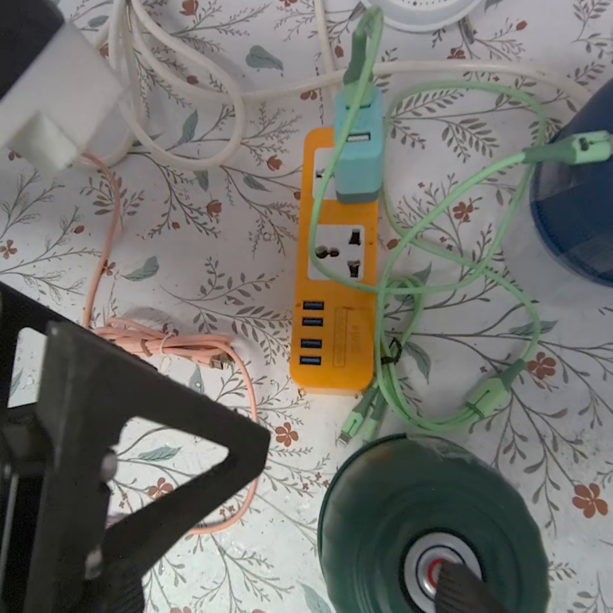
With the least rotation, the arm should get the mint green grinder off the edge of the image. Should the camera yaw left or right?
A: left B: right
A
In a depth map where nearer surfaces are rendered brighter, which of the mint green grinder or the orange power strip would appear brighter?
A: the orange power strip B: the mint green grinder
B
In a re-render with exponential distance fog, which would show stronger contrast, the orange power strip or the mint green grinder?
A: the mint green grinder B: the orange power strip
A
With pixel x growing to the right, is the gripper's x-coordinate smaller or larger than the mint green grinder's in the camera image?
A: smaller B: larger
A
